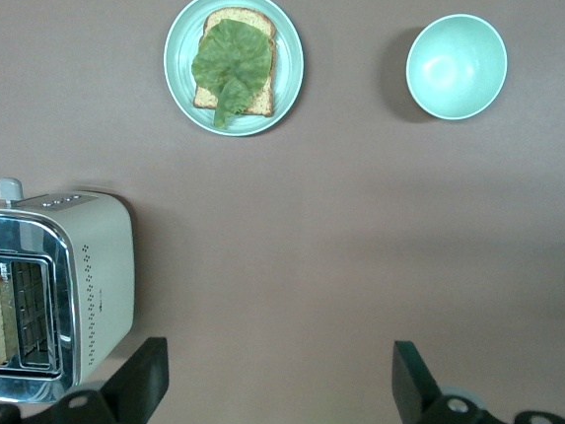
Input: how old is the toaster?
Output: Can't tell from the photo.
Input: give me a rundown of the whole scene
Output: A grey-beige surface seen from above, with a plate at the top holding a slice of bread and a green leaf, and an empty mint-green bowl to its right. A white and chrome toaster sits at the left edge. Two dark gripper fingers reach in from the bottom.
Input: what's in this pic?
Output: A wrist-camera view of a tabletop with a toaster, a plate of bread topped with a leaf, and an empty bowl.
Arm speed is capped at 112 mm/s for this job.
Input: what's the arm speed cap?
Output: 112 mm/s
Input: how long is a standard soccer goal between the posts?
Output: A standard soccer goal is 7.32 m wide between the posts.
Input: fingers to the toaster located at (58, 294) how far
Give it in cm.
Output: 40.7 cm
